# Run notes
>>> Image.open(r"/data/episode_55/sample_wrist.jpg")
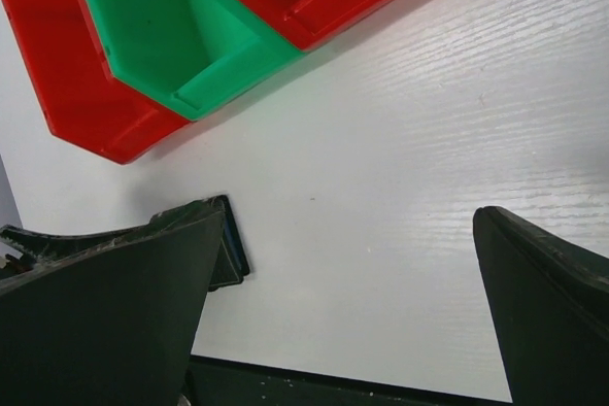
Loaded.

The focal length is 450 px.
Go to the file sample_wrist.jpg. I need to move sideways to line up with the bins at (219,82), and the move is 3.5 inches to the left.
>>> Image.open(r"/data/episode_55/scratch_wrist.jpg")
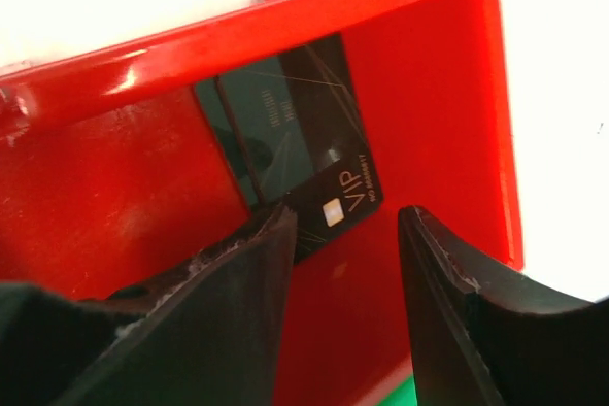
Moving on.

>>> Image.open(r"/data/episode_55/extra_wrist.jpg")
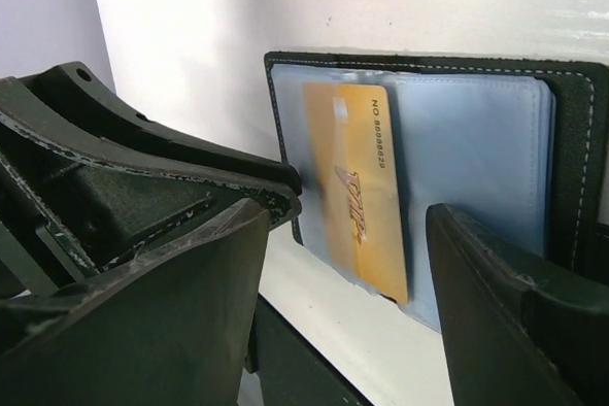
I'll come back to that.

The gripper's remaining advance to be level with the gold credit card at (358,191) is 0.9 inches.
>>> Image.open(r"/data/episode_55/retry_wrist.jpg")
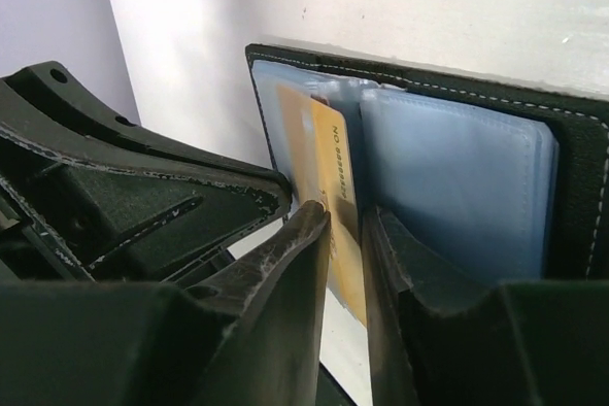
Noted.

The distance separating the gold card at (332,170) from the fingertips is 0.6 inches.
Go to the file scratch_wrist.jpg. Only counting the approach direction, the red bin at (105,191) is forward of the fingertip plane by 0.2 inches.
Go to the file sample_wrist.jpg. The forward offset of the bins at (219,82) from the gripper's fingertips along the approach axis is 6.0 inches.
